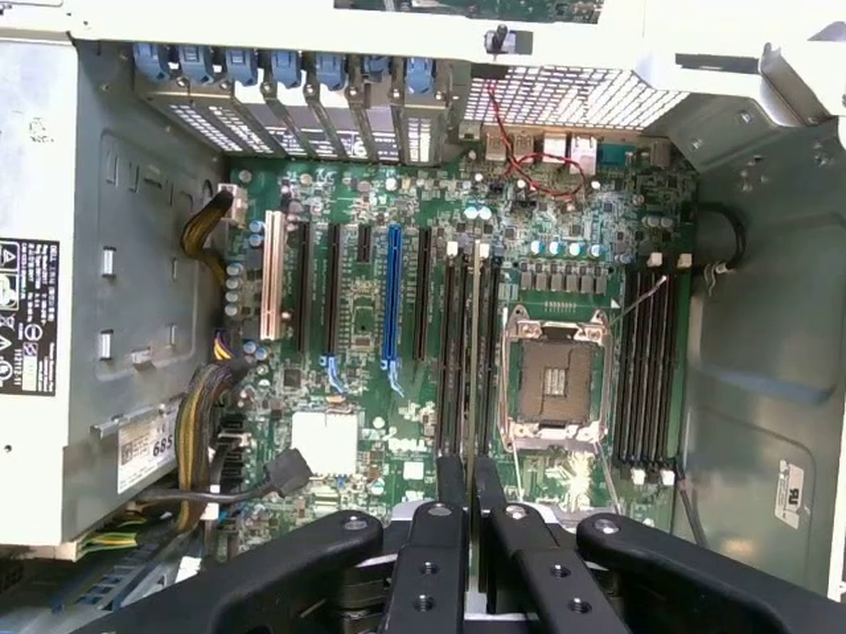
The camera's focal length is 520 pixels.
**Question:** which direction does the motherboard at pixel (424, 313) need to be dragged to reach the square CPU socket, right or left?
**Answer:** right

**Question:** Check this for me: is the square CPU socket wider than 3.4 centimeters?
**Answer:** Yes.

